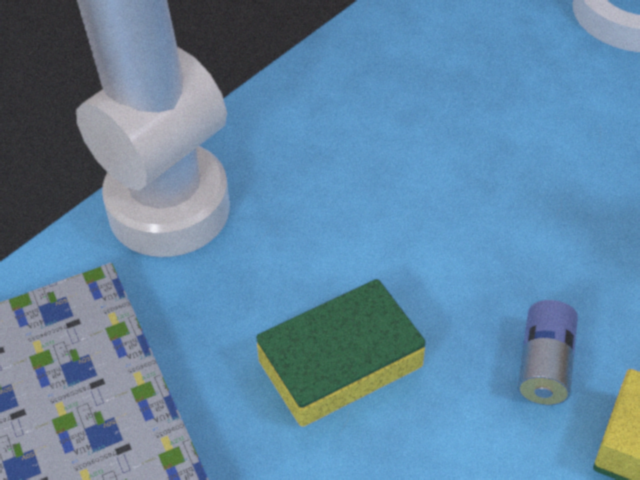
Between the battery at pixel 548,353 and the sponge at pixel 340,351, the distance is 13.2 centimetres.
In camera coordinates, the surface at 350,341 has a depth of 70.2 centimetres.
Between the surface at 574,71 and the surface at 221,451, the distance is 44.3 centimetres.
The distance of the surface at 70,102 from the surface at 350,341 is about 141.7 centimetres.
